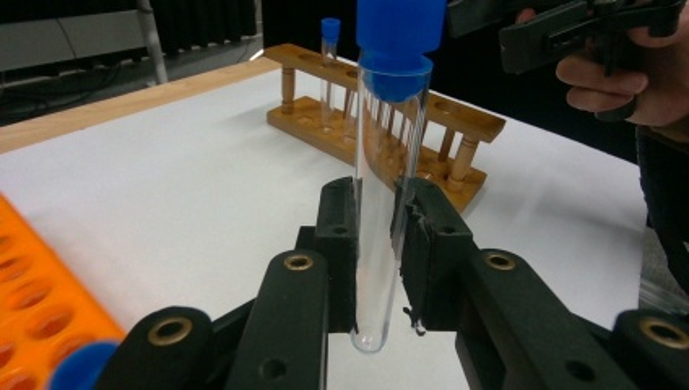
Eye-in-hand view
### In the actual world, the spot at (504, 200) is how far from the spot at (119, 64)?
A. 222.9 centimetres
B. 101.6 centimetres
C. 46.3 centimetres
A

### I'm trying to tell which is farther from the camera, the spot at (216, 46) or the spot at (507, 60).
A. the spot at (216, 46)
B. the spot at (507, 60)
A

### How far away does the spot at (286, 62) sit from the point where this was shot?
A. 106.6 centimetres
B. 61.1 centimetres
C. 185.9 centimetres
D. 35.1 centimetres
D

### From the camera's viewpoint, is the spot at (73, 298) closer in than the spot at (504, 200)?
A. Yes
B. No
A

